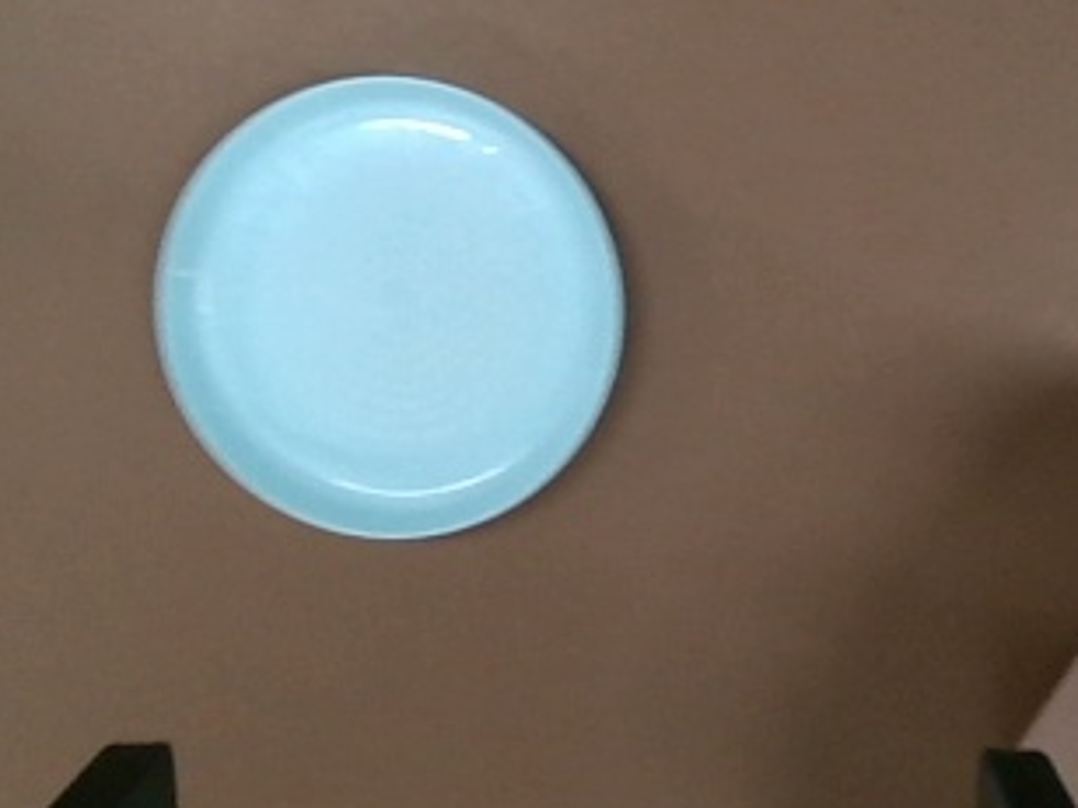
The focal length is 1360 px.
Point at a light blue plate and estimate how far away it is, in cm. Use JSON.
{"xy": [390, 313], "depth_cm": 55.2}
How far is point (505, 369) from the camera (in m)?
0.552
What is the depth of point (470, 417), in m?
0.554
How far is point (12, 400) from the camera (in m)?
0.567
